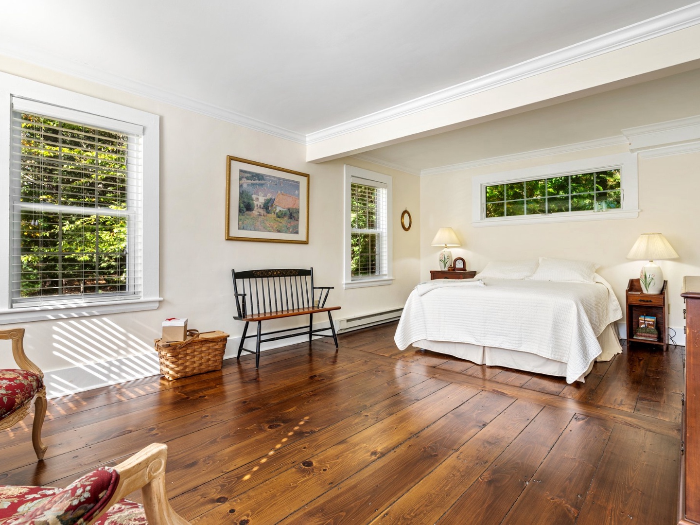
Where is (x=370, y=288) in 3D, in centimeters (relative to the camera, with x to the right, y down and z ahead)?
(31, 38, 549)

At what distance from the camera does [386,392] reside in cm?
282

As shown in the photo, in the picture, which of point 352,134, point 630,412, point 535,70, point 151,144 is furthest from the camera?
point 352,134

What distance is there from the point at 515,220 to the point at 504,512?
4504 mm

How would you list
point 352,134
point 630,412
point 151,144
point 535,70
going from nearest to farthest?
1. point 630,412
2. point 535,70
3. point 151,144
4. point 352,134

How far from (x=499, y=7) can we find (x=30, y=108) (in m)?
3.24

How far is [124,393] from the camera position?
9.56 ft

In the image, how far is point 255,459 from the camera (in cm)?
194

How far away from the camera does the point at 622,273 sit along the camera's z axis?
175 inches

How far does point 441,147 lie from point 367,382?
10.9ft

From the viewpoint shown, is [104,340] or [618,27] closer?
[618,27]

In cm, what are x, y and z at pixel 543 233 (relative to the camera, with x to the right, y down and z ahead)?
(266, -40, 507)

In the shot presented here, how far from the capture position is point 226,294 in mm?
3896

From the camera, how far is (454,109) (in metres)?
3.31

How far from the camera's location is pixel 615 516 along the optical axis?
1441 mm

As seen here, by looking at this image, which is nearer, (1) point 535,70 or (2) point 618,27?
(2) point 618,27

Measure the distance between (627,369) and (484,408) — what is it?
172 centimetres

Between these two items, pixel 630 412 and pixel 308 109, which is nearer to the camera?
pixel 630 412

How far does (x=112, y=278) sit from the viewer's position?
3.21 metres

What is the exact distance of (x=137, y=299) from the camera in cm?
328

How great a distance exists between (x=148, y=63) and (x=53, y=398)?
101 inches

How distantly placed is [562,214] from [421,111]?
2671 millimetres

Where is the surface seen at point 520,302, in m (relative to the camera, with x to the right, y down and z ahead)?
(1.49, 0.34, 3.23)
